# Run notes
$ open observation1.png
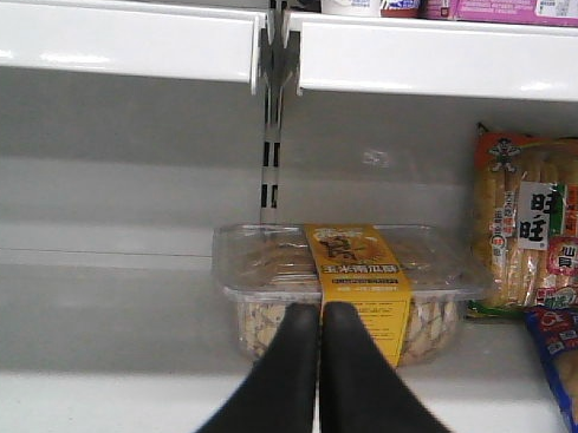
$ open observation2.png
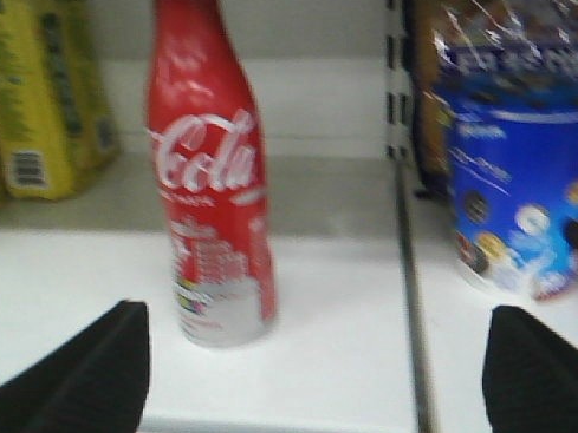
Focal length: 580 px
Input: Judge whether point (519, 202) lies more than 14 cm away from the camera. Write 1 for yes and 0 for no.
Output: 1
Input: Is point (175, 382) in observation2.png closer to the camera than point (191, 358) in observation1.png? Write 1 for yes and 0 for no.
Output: 1
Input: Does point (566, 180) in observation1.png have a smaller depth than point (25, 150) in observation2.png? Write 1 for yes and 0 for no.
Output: 0
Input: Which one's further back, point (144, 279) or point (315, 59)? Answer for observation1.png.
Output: point (144, 279)
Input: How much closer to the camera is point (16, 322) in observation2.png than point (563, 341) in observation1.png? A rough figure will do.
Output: 19 cm
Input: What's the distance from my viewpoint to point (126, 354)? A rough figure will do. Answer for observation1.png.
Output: ~53 cm
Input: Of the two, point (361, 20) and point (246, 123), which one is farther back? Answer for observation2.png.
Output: point (361, 20)
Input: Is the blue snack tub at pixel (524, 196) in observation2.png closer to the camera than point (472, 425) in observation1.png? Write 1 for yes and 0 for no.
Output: 1
